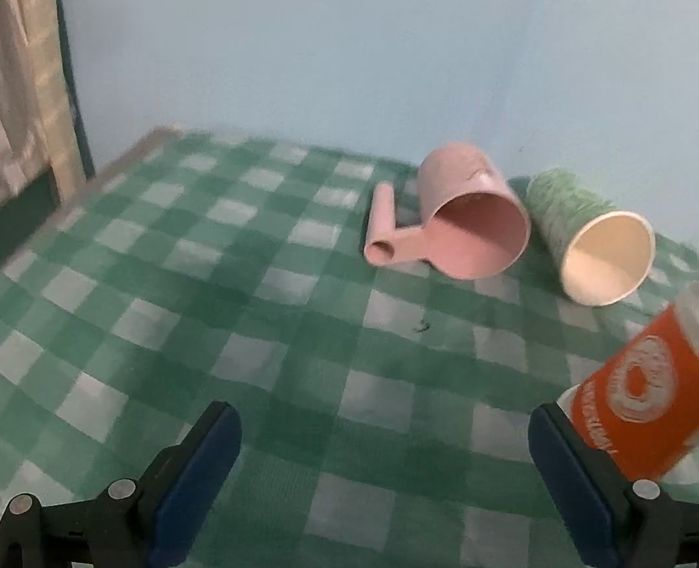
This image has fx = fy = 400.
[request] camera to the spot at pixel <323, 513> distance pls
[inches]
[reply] 6.0 inches
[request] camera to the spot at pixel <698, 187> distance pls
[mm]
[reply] 355 millimetres
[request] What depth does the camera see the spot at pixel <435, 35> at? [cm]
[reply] 32.1 centimetres
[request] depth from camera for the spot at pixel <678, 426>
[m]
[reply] 0.125 metres
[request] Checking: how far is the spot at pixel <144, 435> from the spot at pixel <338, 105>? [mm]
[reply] 344 millimetres
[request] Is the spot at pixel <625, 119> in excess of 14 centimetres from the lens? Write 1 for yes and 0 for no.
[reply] 1
